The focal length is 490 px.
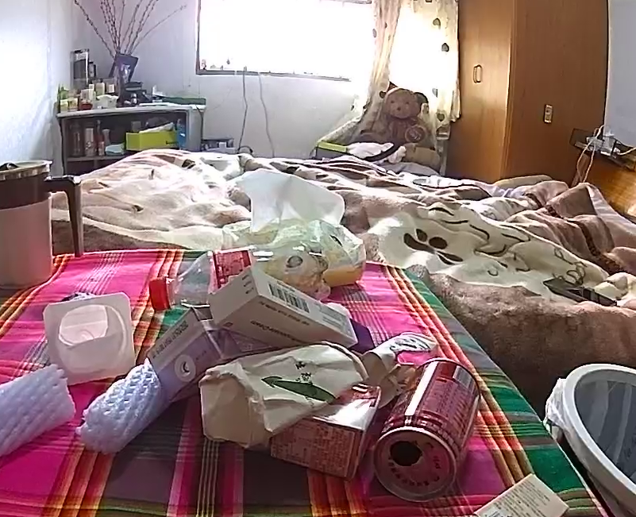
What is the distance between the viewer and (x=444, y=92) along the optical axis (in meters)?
2.71

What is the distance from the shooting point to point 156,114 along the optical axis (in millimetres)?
2490

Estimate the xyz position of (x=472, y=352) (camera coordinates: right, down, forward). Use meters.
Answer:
(0.144, 0.078, 0.430)

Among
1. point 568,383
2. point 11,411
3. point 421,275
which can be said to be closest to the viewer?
point 11,411

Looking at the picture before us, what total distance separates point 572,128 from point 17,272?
93.64 inches

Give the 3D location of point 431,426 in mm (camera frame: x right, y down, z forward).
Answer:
(61, 83, 238)

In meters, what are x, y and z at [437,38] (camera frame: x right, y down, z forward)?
(0.743, -1.323, 2.638)

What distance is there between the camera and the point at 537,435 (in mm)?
320

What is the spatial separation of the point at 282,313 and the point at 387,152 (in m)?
2.45

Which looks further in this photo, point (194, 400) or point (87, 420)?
point (194, 400)

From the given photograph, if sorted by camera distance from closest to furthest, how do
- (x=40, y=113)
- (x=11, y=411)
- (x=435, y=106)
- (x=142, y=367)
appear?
(x=11, y=411)
(x=142, y=367)
(x=40, y=113)
(x=435, y=106)

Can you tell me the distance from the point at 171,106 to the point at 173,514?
2450mm

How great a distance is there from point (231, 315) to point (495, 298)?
633 millimetres

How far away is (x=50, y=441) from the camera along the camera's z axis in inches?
9.71

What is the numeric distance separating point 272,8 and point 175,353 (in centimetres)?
284.7

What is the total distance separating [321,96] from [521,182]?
1282 millimetres

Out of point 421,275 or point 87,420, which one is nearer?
point 87,420

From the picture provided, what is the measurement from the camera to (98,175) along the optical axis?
46.59 inches

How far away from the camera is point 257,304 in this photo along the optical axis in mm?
266

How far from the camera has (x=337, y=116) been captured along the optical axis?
286.8cm

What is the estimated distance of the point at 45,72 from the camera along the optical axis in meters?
2.11

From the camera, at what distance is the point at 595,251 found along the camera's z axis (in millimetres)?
1287

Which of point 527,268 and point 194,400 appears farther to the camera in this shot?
point 527,268
